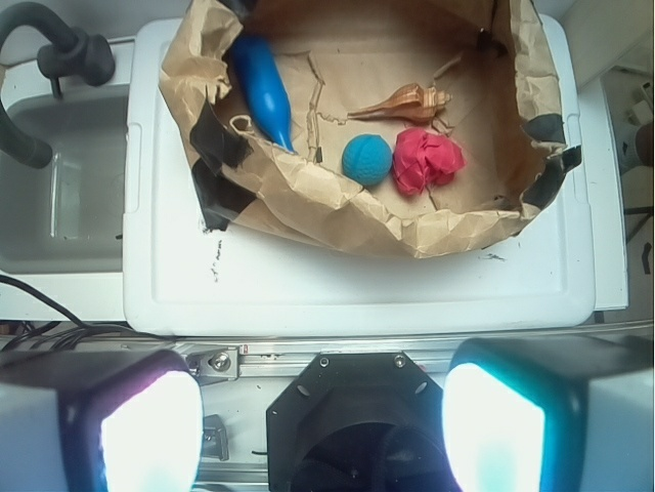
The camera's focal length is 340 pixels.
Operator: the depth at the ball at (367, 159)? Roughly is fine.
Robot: About 0.26m from the camera.
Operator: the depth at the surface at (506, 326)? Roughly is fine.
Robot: About 0.27m from the camera.
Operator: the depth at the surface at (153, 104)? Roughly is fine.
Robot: About 0.29m from the camera.
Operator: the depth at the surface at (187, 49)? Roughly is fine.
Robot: About 0.19m from the camera.
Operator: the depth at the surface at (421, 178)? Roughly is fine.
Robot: About 0.26m from the camera.
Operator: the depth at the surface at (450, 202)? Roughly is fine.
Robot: About 0.28m from the camera.
